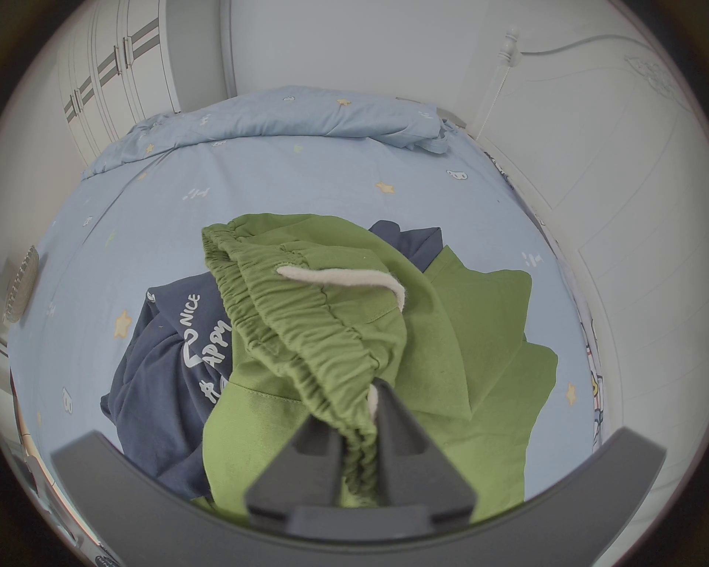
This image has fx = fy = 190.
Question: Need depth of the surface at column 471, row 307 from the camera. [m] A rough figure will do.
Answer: approx. 0.18 m

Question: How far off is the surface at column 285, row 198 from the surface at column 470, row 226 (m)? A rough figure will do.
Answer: approx. 0.30 m

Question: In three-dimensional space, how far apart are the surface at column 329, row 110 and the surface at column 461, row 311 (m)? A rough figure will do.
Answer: approx. 0.51 m

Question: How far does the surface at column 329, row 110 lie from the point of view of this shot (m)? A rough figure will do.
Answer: approx. 0.36 m

